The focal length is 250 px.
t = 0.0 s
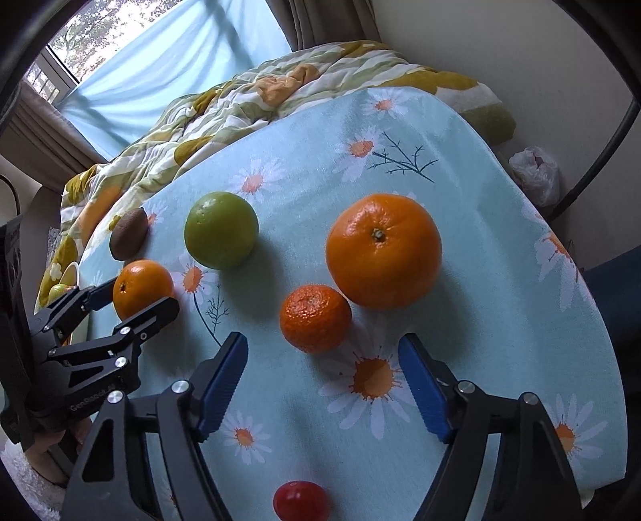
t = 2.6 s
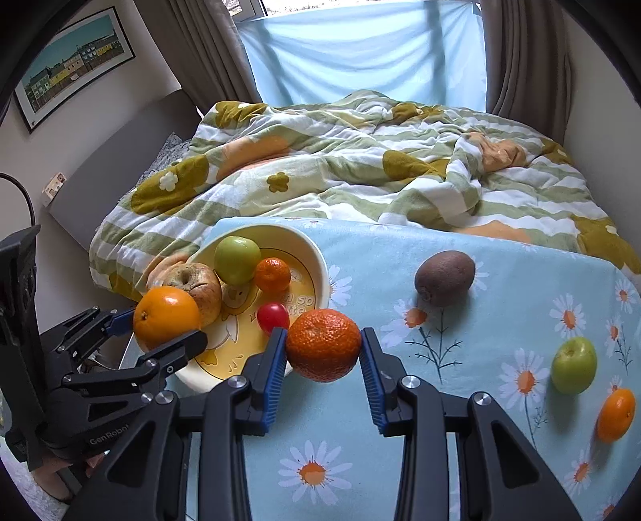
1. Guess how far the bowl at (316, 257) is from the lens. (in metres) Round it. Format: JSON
{"result_m": 0.24}
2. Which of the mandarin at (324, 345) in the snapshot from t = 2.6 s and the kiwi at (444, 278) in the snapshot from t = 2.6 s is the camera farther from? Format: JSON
{"result": "kiwi"}
